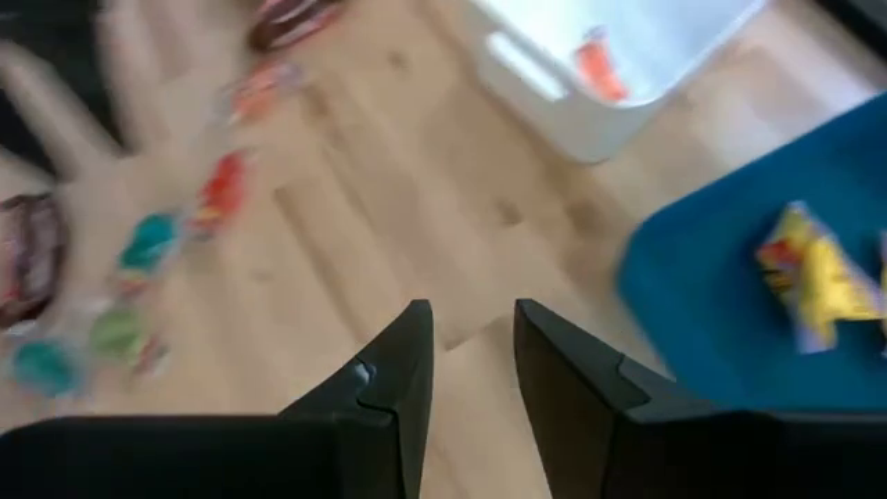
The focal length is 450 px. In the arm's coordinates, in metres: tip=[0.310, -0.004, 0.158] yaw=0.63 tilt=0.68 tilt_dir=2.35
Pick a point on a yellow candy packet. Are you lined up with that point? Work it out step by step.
Yellow candy packet: pixel (826, 291)
Going straight down, the gripper lands at: (494, 364)
Error right in the image ≈ 0.178 m
Error up in the image ≈ 0.035 m
Image right, in the arm's axes = (cos(yaw), sin(yaw)) = (cos(0.63), sin(0.63)) = (0.808, 0.589)
Image up, in the arm's axes = (-sin(yaw), cos(yaw)) = (-0.589, 0.808)
Move = error right × image right + error up × image up = 0.178 × (0.808, 0.589) + 0.035 × (-0.589, 0.808) = (0.123, 0.133) m
New position = tip + move = (0.310, -0.004) + (0.123, 0.133) = (0.433, 0.129) m
Length of the move = √(0.123² + 0.133²) = 0.181 m
Lined up (within 0.02 m)? 0.181 ≥ 0.02, so no
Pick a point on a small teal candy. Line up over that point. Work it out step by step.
Small teal candy: pixel (45, 366)
Going straight down, the gripper lands at: (494, 364)
Error right in the image ≈ -0.274 m
Error up in the image ≈ -0.002 m
Image right, in the arm's axes = (cos(yaw), sin(yaw)) = (cos(0.63), sin(0.63)) = (0.808, 0.589)
Image up, in the arm's axes = (-sin(yaw), cos(yaw)) = (-0.589, 0.808)
Move = error right × image right + error up × image up = -0.274 × (0.808, 0.589) + (-0.002) × (-0.589, 0.808) = (-0.220, -0.163) m
New position = tip + move = (0.310, -0.004) + (-0.220, -0.163) = (0.090, -0.167) m
Length of the move = √((-0.220)² + (-0.163)²) = 0.274 m
Lined up before moving (within 0.02 m)? 0.274 ≥ 0.02, so no
